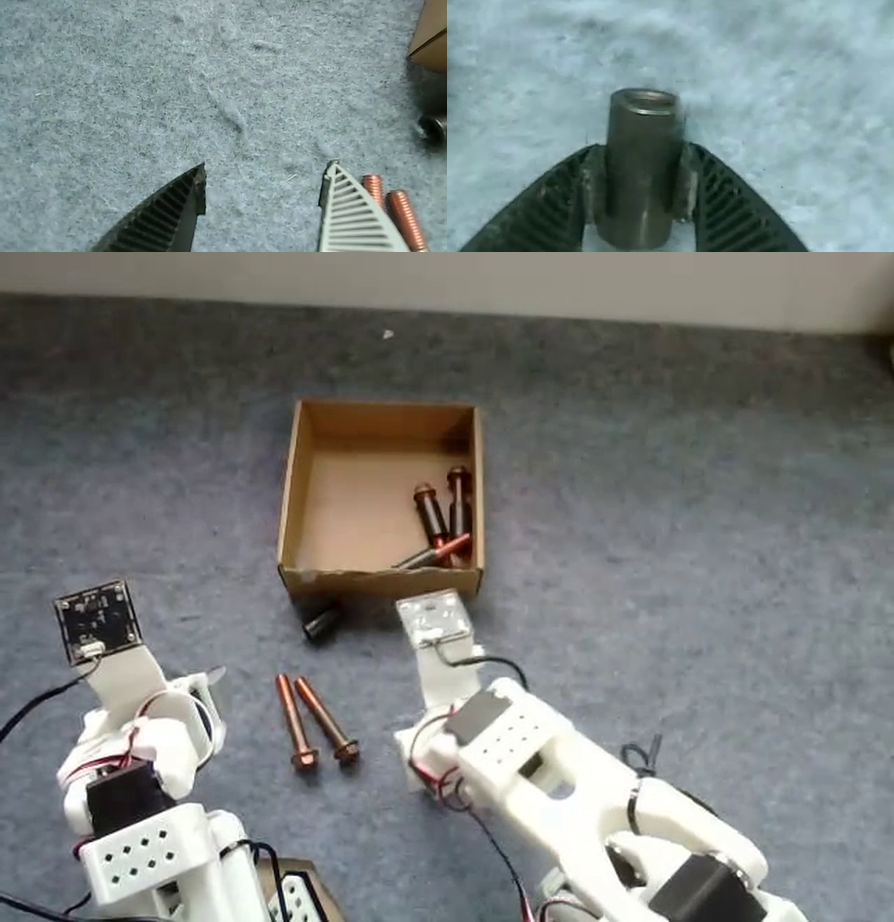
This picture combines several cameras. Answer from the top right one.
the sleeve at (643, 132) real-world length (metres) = 0.04
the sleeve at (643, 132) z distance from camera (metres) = 0.11
